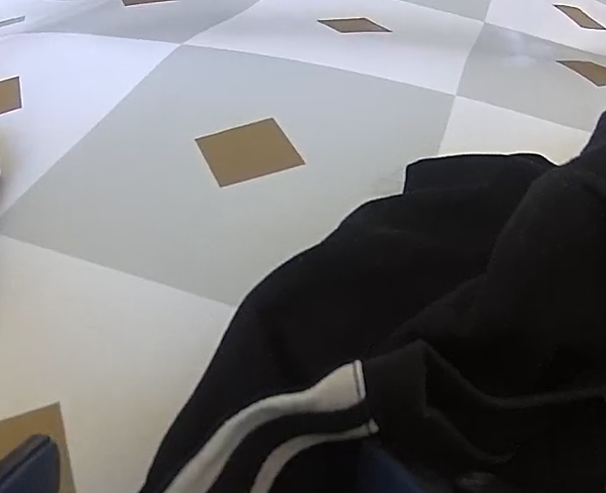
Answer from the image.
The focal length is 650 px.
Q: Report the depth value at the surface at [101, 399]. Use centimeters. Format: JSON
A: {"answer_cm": 20.3}
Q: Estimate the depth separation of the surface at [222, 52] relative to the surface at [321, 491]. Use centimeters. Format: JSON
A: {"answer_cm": 25.1}
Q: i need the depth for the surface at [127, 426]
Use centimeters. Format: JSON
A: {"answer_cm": 19.6}
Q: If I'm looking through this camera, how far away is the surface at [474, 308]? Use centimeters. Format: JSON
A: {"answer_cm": 15.1}
